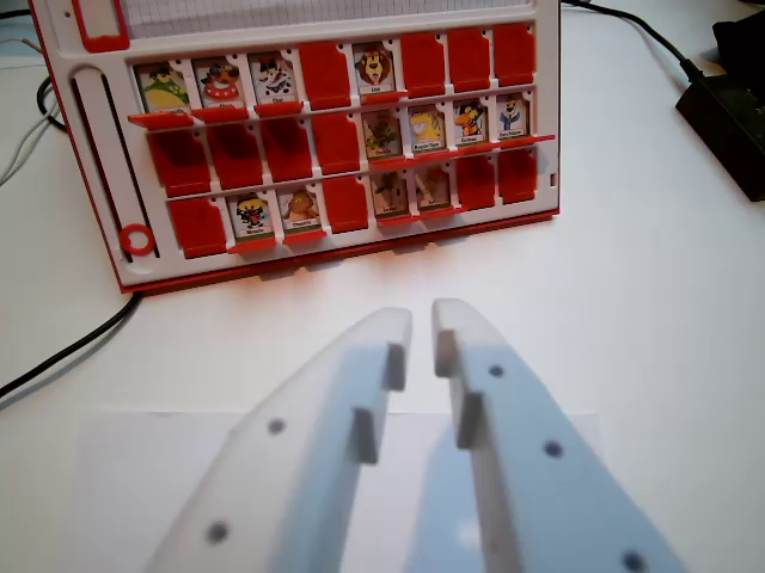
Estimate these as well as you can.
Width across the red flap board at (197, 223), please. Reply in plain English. The red flap board at (197, 223) is roughly 0.028 metres across.
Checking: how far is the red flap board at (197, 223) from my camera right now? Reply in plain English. The red flap board at (197, 223) has a depth from the camera of 0.261 metres.
